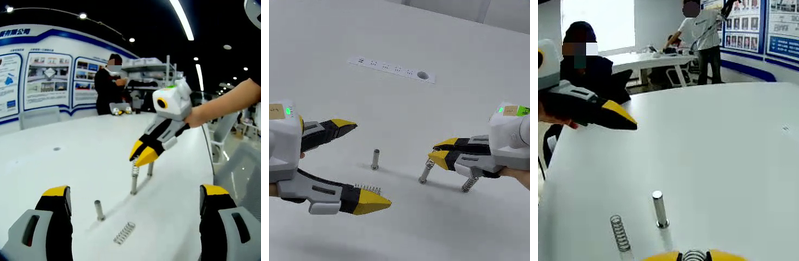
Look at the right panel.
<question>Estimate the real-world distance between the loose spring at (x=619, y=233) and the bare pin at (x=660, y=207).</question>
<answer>roughly 6.9cm</answer>
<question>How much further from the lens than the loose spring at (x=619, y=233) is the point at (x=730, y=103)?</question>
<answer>roughly 41.8cm</answer>
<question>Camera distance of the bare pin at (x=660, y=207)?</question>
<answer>roughly 21.3cm</answer>
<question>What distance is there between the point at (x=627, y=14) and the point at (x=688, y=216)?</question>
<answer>roughly 482.8cm</answer>
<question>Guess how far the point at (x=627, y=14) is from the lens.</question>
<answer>roughly 397.2cm</answer>
